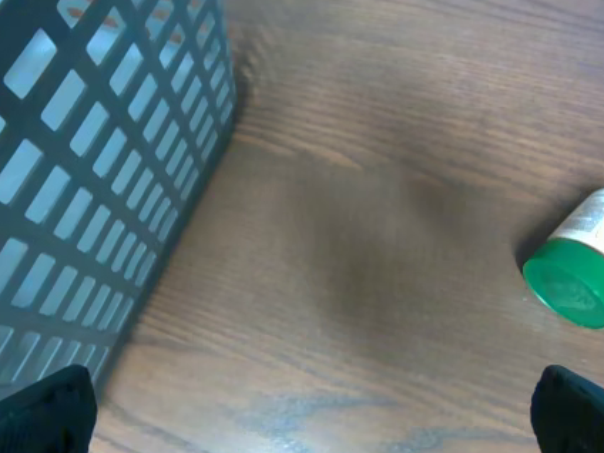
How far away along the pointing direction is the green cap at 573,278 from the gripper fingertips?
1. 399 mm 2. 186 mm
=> 2.
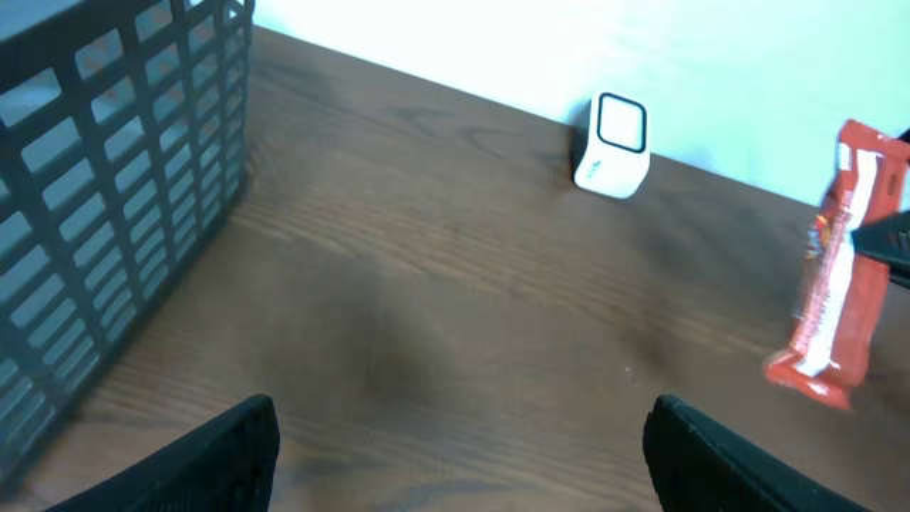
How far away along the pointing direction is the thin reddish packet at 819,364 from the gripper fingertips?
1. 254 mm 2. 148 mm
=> 2.
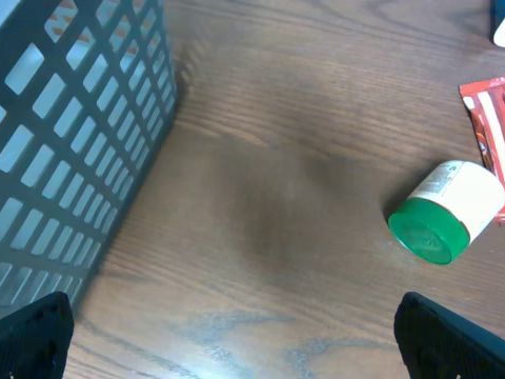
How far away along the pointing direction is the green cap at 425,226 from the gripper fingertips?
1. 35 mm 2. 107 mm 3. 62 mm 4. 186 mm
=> 4.
